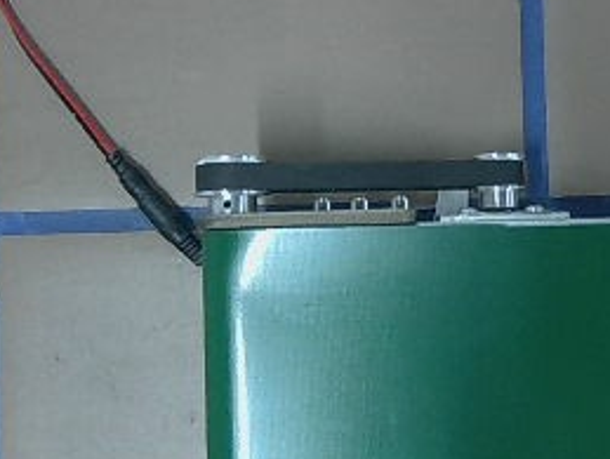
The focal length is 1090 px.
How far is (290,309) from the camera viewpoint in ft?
1.308

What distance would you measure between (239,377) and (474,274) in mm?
93

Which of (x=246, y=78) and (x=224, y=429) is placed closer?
(x=224, y=429)

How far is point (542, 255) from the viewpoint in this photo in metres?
0.386

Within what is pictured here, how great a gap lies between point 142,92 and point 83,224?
62 mm

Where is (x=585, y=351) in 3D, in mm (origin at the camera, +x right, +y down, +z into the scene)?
(100, 44, 383)

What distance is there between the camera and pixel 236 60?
1.566ft

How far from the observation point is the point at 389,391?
1.289ft

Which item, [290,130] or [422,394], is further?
[290,130]

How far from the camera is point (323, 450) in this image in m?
0.396

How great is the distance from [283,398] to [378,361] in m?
0.037

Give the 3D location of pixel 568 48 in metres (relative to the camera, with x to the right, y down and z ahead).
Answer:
(0.112, -0.078, 0.456)

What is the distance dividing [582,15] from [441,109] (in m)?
0.073

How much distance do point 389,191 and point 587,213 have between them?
9.4cm

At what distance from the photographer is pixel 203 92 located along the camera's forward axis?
479mm

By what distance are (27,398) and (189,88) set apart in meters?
0.151

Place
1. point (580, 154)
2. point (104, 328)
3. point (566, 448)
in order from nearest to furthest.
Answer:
point (566, 448) < point (580, 154) < point (104, 328)

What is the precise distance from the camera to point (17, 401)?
48.9cm

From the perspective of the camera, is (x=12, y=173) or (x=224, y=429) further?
(x=12, y=173)

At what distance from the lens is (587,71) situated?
45.5cm

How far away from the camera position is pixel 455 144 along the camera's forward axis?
0.462 meters

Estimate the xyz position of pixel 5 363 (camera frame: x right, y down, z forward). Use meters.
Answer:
(-0.127, 0.058, 0.490)

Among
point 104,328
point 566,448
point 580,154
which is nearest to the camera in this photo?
point 566,448
